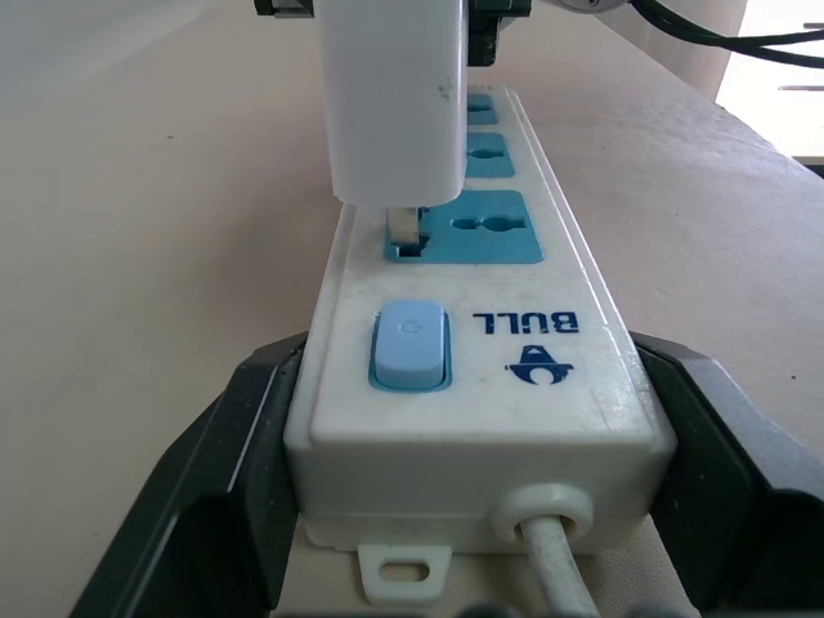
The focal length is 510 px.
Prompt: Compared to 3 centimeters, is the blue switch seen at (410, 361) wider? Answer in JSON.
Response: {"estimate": false}

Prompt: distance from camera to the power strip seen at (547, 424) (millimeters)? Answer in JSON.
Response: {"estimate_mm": 74}

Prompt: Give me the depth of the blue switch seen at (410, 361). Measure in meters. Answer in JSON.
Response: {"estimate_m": 0.079}

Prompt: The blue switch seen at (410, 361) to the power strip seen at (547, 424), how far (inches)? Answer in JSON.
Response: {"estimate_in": 0.9}

